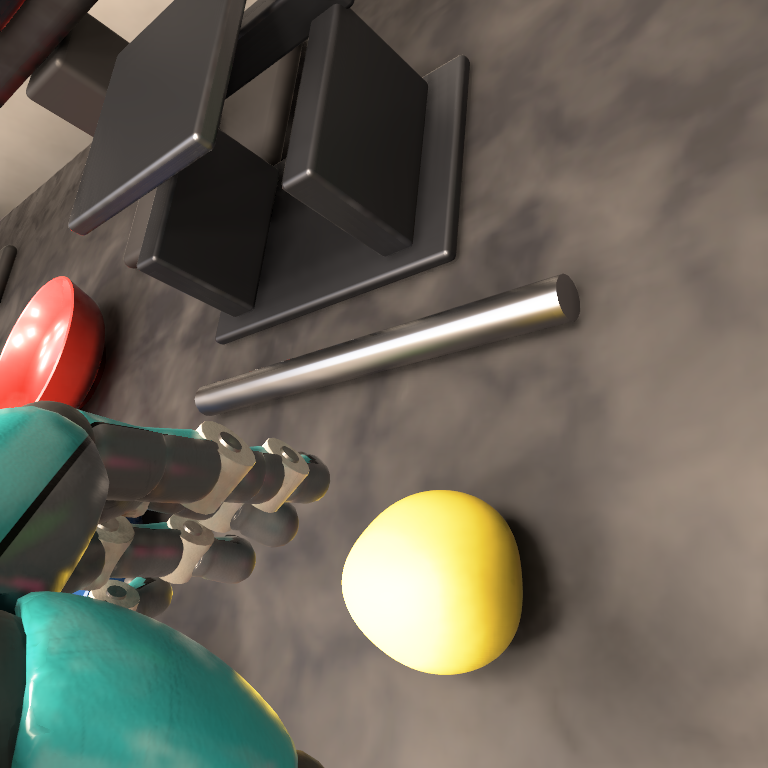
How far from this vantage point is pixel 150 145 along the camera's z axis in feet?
0.987

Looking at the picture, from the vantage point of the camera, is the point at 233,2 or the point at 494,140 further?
the point at 494,140

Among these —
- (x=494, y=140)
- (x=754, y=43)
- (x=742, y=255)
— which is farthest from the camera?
(x=494, y=140)

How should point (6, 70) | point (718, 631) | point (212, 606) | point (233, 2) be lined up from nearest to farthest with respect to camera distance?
point (718, 631) < point (233, 2) < point (212, 606) < point (6, 70)

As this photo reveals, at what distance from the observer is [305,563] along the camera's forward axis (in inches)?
12.85

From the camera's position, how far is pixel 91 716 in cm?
5.1

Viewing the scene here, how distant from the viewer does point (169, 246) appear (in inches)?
14.95

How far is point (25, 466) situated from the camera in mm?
69

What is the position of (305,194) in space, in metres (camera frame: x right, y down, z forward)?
(-0.033, -0.081, 0.307)

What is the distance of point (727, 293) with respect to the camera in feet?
0.768

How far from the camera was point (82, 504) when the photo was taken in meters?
0.071

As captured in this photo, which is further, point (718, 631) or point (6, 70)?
point (6, 70)

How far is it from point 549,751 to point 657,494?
0.283 feet

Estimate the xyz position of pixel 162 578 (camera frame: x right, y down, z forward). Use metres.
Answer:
(-0.040, 0.035, 0.131)

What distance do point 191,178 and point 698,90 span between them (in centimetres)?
25.8

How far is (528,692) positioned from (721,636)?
65mm

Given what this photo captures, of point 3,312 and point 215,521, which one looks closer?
point 215,521

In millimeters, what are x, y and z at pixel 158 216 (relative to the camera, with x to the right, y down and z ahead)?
(-120, -90, 386)

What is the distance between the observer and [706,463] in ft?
0.722

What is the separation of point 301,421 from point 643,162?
196mm

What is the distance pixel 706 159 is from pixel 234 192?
0.858ft

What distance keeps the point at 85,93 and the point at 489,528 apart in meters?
0.393

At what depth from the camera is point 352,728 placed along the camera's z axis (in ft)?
0.909
